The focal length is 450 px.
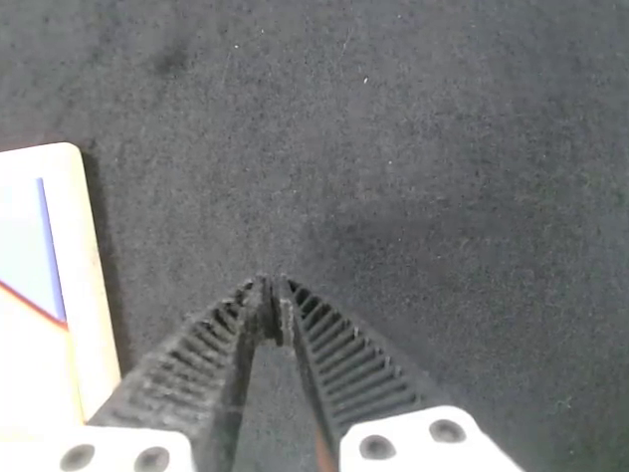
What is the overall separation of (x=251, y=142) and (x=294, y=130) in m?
0.01

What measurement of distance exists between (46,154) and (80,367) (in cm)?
7.1

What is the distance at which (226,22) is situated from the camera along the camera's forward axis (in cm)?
15.8

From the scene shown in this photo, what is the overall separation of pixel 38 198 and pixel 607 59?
0.20m

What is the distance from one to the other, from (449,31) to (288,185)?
0.08 metres

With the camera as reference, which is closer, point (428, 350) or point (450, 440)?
point (450, 440)

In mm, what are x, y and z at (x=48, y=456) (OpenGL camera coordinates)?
(-41, -34, -70)

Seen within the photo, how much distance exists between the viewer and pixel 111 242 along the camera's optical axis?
15.4cm

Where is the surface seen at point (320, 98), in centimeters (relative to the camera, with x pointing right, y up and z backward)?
(0.2, 4.8, -15.7)

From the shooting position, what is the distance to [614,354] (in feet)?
0.51

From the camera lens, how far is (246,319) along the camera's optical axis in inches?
4.30

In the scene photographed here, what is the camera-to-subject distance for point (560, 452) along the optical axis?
0.501 feet

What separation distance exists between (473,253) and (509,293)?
18mm

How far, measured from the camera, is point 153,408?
8.3 cm

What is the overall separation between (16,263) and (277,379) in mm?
93

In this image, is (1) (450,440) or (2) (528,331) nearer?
(1) (450,440)

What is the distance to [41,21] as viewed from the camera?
0.16 m

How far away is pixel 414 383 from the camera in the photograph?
90mm

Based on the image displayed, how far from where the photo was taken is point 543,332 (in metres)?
0.15

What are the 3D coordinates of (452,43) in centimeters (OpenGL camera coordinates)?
(4.8, 6.7, -15.8)
